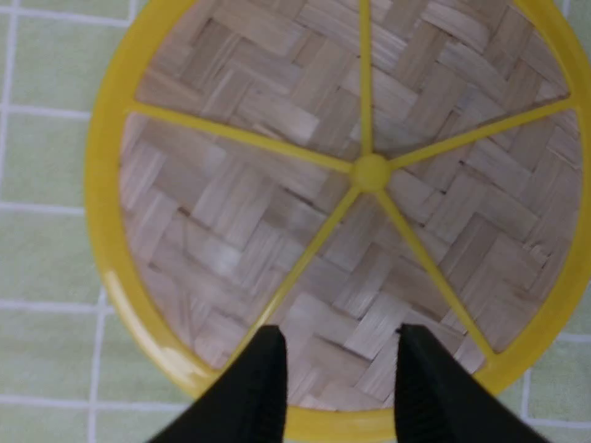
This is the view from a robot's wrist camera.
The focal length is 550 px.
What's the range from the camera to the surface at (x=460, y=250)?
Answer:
8.6 in
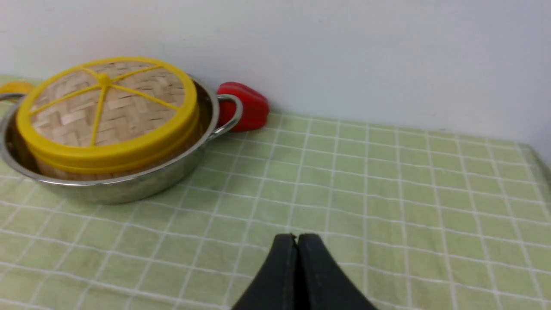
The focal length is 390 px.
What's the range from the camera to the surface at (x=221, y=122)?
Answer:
23.0 in
